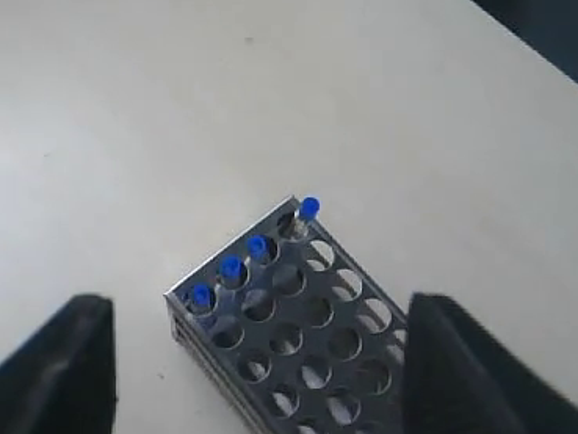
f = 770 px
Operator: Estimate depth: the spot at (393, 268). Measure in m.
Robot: about 0.610 m
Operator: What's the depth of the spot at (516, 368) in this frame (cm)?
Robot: about 9.7 cm
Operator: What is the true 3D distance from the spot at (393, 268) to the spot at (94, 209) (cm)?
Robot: about 24.0 cm
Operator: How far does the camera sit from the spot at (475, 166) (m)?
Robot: about 0.654 m
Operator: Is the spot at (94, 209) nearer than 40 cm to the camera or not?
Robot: no
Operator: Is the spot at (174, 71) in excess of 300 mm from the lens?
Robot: yes
